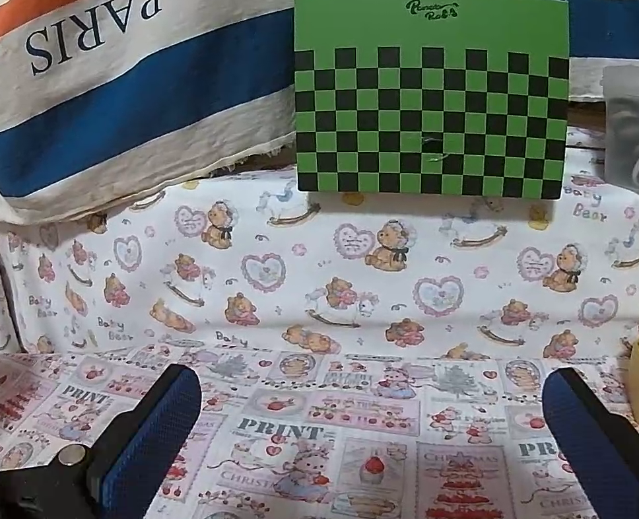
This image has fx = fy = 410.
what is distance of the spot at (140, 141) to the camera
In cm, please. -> About 28.8 cm
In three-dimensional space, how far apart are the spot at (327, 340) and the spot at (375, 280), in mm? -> About 70 mm
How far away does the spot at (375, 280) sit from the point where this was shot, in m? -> About 0.295 m
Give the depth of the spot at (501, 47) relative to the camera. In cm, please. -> About 20.1 cm
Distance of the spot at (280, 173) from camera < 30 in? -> Yes
